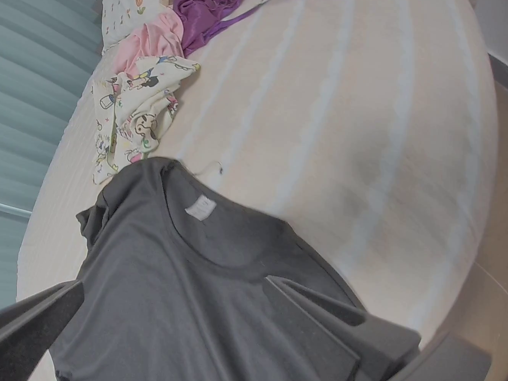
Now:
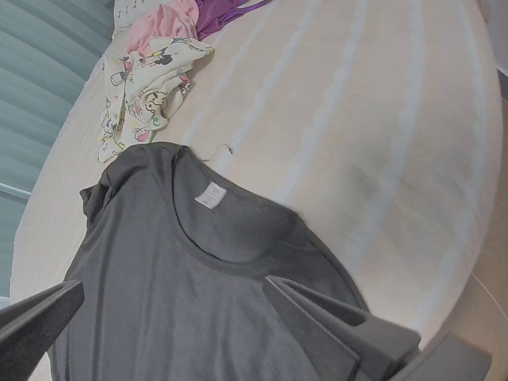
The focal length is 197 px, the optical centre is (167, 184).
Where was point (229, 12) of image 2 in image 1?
[213, 26]
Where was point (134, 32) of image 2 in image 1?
[120, 53]
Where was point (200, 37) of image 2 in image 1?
[186, 54]
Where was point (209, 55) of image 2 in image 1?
[196, 72]
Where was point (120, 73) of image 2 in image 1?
[109, 96]
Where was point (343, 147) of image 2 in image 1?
[330, 165]
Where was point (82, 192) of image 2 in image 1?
[79, 216]
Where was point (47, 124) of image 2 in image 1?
[42, 143]
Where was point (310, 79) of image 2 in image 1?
[295, 94]
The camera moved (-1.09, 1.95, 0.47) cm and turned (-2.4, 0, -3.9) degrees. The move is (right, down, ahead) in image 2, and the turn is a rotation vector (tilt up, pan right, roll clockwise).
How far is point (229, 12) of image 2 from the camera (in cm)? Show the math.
Same point in image 1: (213, 26)
Lens distortion: too large to triangulate
Depth: about 29.9 cm
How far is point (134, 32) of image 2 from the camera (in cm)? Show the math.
Same point in image 1: (120, 53)
Lens distortion: too large to triangulate
Depth: about 34.8 cm
